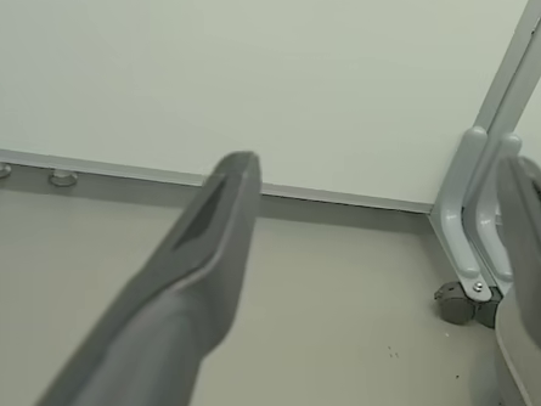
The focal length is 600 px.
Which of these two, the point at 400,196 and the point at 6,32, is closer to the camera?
the point at 6,32

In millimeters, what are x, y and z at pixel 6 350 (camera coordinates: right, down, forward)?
(-280, 157, 703)

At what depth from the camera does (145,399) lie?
7.0cm

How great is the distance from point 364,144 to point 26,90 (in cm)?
46.4

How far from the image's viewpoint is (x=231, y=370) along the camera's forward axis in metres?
0.74

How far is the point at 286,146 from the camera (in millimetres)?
885

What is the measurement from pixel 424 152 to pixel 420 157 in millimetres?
11

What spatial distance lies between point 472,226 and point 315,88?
1.188ft

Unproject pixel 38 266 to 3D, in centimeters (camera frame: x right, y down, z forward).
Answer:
(-28.6, 7.7, 80.5)

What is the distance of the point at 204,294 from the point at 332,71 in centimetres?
76.6

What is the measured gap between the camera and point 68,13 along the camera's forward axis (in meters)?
0.74

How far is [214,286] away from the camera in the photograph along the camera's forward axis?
8.5cm

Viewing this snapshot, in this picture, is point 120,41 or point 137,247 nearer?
point 120,41

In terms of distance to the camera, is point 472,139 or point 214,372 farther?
point 472,139

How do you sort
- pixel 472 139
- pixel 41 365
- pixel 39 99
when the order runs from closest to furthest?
pixel 41 365 < pixel 39 99 < pixel 472 139

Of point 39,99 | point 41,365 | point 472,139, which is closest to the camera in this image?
point 41,365

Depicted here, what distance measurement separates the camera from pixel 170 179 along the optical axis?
0.90 m

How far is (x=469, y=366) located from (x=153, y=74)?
0.58 m

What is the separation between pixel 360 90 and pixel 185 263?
0.79 metres

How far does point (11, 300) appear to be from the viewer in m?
0.76

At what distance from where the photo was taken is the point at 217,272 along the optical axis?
0.276 feet

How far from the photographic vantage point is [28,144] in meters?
0.85

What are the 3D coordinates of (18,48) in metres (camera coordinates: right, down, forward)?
(-0.305, -0.192, 0.762)
